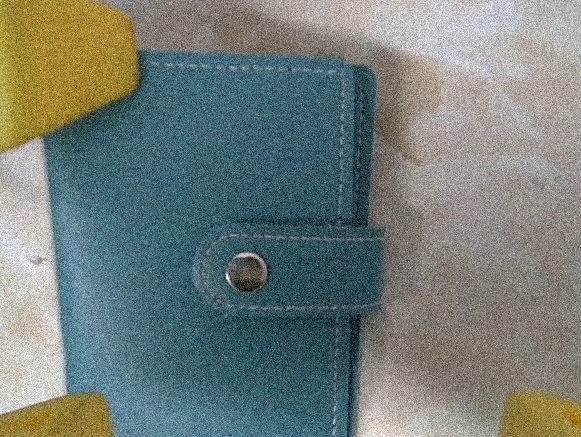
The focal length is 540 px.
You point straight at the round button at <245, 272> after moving 14 mm to the left and 5 mm up.
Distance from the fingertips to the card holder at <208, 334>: 47 mm.
